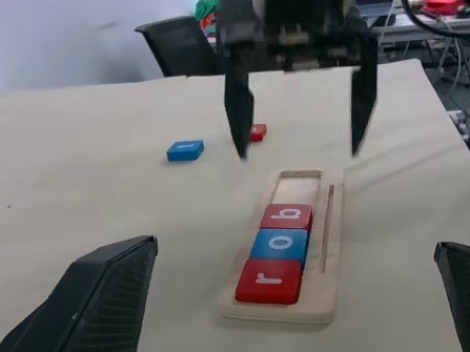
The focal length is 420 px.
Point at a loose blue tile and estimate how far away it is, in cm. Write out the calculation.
Location: (185, 149)
Edges: (166, 152), (202, 150)
Size in pixels = √((202 − 166)² + (152 − 150)²) = 36 px
Actual size ≈ 3.7 cm
Depth = focal length × actual size / size in pixels = 420 × 3.7 / 36 = 43.2 cm
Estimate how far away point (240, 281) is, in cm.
23.8
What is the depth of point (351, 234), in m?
0.283
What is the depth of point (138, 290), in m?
0.090
